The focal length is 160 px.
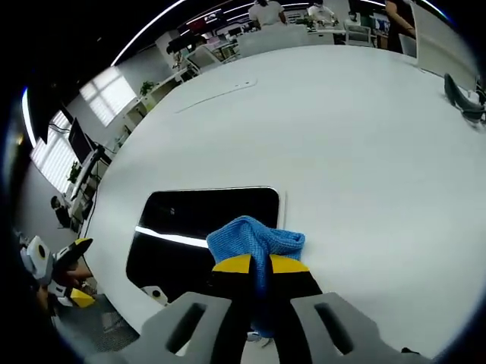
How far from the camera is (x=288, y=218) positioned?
0.148 meters

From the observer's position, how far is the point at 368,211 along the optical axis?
123mm

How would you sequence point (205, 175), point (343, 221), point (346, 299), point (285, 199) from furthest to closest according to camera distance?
point (205, 175) > point (285, 199) > point (343, 221) > point (346, 299)

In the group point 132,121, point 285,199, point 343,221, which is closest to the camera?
point 343,221

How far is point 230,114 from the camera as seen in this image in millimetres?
315

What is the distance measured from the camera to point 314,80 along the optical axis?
304 millimetres

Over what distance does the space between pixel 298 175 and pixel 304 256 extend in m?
0.090

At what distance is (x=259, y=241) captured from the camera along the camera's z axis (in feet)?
0.358

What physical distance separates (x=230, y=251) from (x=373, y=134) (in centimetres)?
23.0

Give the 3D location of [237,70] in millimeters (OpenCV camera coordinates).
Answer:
(-65, -491, 562)

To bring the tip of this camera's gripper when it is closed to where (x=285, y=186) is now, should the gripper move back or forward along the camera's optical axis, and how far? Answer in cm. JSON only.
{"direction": "forward", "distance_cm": 4.4}

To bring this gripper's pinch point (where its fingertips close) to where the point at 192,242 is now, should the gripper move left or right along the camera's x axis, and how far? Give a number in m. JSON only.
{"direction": "left", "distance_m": 0.079}

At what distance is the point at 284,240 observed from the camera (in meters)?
0.107

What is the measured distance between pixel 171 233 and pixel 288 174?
16.4 centimetres

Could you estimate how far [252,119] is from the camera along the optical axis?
273 millimetres

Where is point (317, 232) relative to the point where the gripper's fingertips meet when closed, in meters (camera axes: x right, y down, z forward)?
(0.048, -0.011, 0.004)

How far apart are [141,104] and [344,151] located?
4.660 m

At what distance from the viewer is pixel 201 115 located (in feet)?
1.225

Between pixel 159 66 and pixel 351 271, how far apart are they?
18.028 ft

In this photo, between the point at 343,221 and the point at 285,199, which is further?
the point at 285,199

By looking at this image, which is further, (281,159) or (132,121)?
(132,121)

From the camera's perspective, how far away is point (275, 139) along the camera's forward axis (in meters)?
0.220

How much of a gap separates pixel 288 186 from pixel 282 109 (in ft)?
0.545

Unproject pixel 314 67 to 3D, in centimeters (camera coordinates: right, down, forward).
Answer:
(18.8, -35.2, 36.0)

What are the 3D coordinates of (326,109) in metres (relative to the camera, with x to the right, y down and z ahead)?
(0.126, -0.126, 0.227)

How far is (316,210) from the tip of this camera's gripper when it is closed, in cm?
6.2

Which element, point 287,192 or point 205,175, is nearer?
point 287,192
